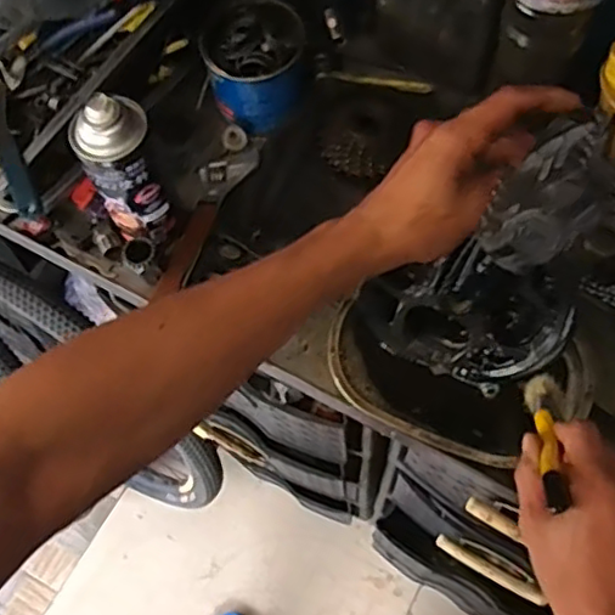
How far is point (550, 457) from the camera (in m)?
0.50
